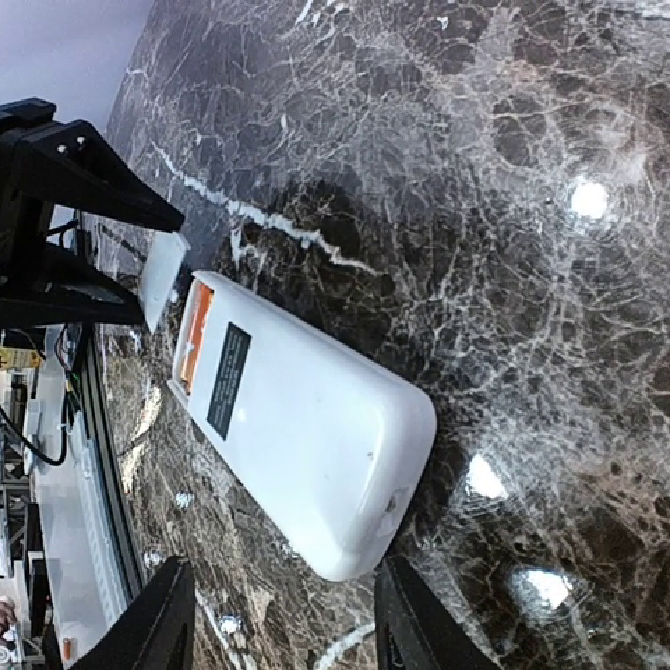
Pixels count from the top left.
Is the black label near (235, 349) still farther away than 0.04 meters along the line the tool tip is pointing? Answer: yep
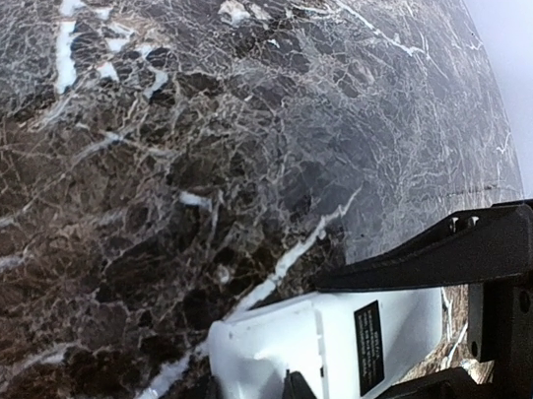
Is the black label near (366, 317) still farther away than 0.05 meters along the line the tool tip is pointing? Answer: nope
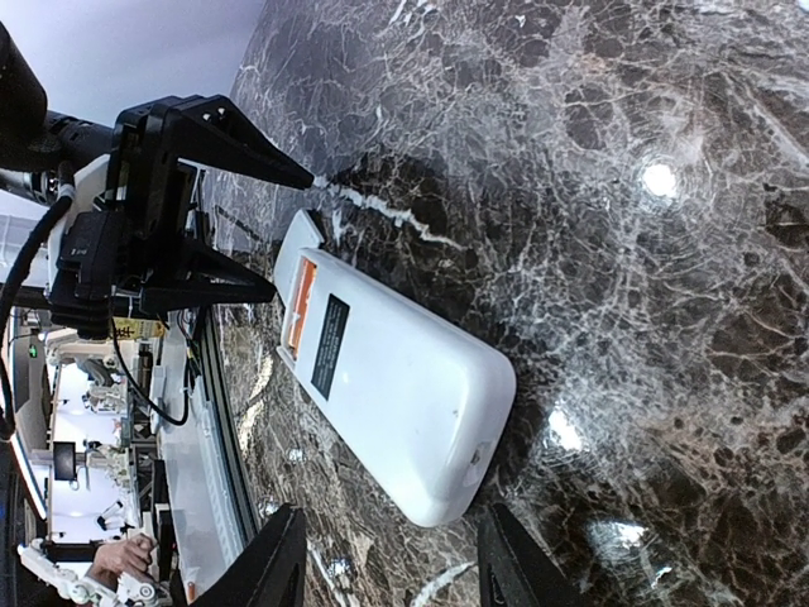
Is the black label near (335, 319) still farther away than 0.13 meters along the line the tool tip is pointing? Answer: nope
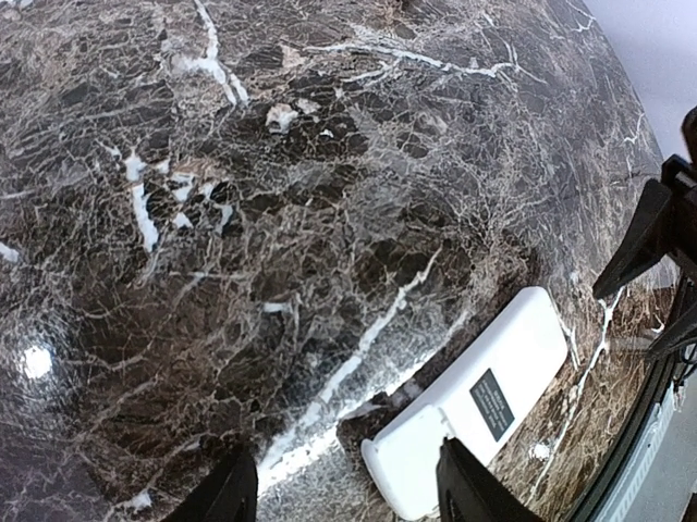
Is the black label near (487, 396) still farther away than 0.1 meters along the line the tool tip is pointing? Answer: nope
